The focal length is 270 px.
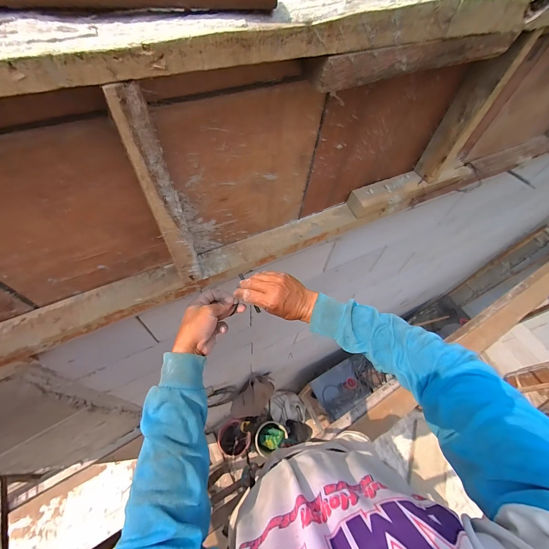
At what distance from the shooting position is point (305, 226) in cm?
61.0

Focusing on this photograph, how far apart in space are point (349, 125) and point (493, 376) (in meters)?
0.426

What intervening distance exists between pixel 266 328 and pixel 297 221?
764 millimetres

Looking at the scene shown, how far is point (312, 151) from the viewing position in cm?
47.1

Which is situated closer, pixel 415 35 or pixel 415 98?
pixel 415 35

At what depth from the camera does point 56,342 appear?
1.476 feet

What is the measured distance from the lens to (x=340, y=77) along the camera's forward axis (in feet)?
1.048

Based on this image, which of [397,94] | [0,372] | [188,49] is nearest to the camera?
[188,49]

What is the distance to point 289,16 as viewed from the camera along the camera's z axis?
0.256 meters

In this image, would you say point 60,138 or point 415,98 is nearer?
point 60,138

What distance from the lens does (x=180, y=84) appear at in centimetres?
29.2

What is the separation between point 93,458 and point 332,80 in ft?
5.541

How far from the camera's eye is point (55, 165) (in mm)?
305

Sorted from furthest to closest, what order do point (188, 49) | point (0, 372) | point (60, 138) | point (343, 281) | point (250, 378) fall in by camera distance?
point (250, 378)
point (343, 281)
point (0, 372)
point (60, 138)
point (188, 49)

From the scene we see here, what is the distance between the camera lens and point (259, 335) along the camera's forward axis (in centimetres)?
126.8

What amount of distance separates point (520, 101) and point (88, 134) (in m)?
0.923

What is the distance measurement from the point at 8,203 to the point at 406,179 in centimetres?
72.9

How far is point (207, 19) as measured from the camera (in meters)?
0.232

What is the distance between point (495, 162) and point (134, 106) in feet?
3.108

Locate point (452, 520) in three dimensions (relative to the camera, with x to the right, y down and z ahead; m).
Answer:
(0.155, 0.214, 0.235)

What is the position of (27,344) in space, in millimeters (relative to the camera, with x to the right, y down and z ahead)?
(-388, 110, 424)

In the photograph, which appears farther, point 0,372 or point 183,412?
point 0,372

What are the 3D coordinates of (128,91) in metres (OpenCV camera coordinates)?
(-0.126, -0.159, 0.234)
